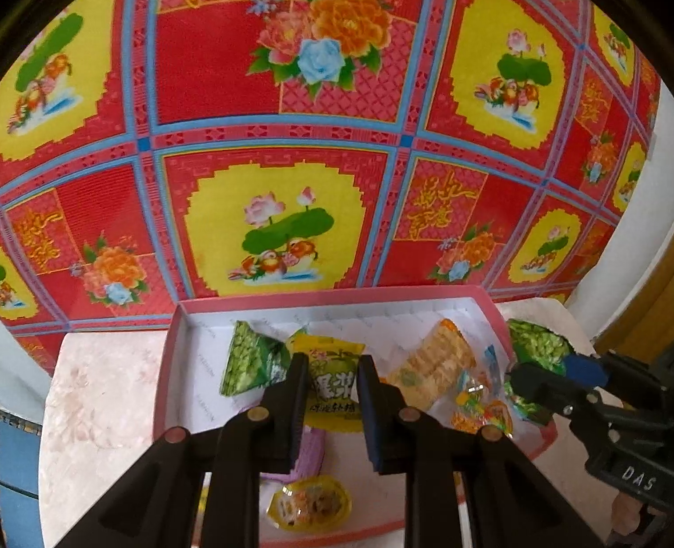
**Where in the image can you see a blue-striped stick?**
This image doesn't seem to have a blue-striped stick in it.

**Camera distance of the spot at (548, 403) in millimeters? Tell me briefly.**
That's 91 mm.

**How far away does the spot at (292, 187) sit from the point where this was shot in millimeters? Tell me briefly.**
About 152 mm from the camera.

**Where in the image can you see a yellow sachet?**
(329, 383)

